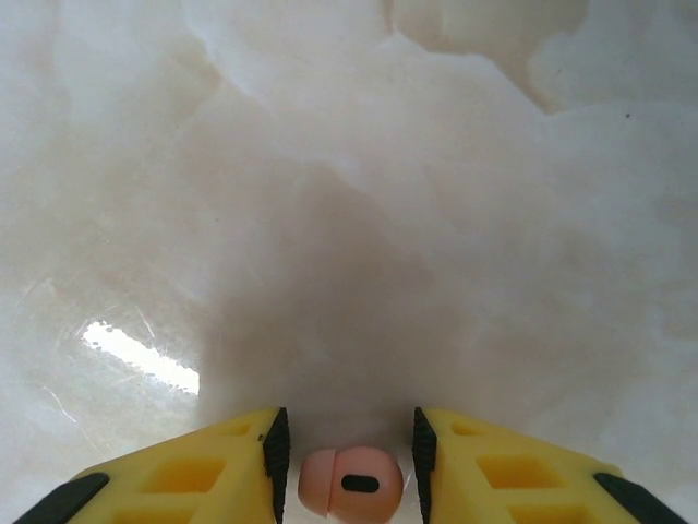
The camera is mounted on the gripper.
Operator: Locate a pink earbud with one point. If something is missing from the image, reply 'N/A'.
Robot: x=351, y=485
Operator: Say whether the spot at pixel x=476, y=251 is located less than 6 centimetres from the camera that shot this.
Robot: no
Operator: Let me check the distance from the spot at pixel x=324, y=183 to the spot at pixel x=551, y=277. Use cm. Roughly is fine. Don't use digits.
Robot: five centimetres
